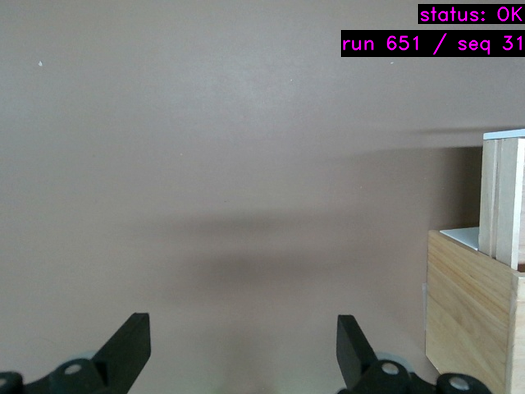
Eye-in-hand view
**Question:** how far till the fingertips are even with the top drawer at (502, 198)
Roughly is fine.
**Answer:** 25 cm

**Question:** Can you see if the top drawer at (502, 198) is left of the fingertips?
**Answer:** No

